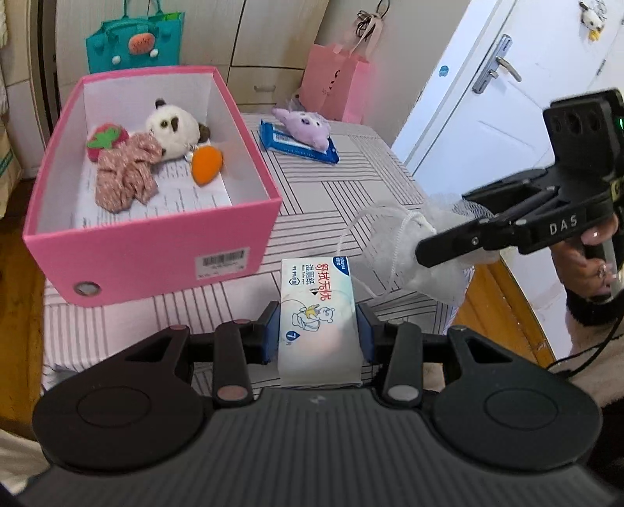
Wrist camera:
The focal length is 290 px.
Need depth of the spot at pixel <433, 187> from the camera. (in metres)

Approximately 1.038 metres.

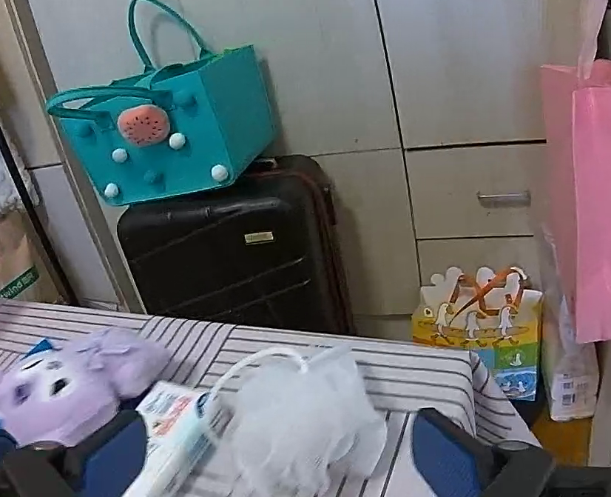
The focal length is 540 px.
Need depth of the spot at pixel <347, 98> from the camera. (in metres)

Approximately 0.956 metres.

